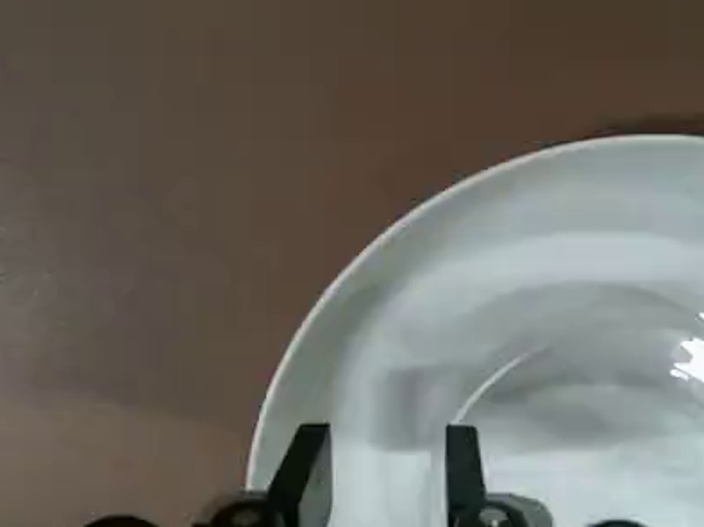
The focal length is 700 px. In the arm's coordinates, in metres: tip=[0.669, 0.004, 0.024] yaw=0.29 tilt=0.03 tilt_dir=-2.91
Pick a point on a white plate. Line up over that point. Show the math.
White plate: at (692, 334)
Going straight down, the gripper lands at: (395, 433)
Error right in the picture ≈ 0.072 m
Error up in the picture ≈ 0.024 m
Picture right, in the arm's axes = (cos(yaw), sin(yaw)) = (cos(0.29), sin(0.29)) = (0.958, 0.286)
Picture up, in the arm's axes = (-sin(yaw), cos(yaw)) = (-0.286, 0.958)
Move = error right × picture right + error up × picture up = 0.072 × (0.958, 0.286) + 0.024 × (-0.286, 0.958) = (0.062, 0.044) m
Goal = tip + move = (0.669, 0.004) + (0.062, 0.044) = (0.731, 0.048) m
Length of the move = √(0.062² + 0.044²) = 0.076 m
Lined up already (within 0.02 m)? 0.076 ≥ 0.02, so no
